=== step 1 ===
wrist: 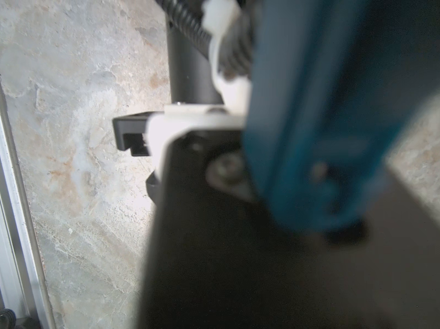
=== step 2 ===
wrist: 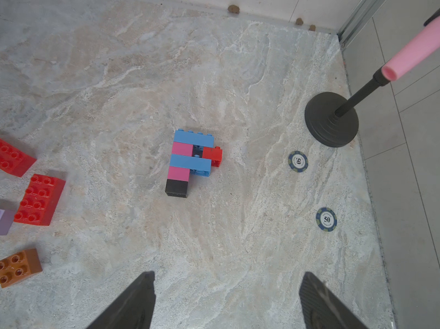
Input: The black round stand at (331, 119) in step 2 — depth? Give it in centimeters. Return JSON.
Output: {"value_cm": 36.9}
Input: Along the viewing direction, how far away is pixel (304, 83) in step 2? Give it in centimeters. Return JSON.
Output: {"value_cm": 41.4}
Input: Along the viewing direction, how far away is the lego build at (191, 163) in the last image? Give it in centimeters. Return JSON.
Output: {"value_cm": 29.3}
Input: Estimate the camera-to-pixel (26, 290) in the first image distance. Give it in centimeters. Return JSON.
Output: {"value_cm": 18.0}
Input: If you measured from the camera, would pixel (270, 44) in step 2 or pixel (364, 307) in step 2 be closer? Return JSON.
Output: {"value": "pixel (364, 307) in step 2"}
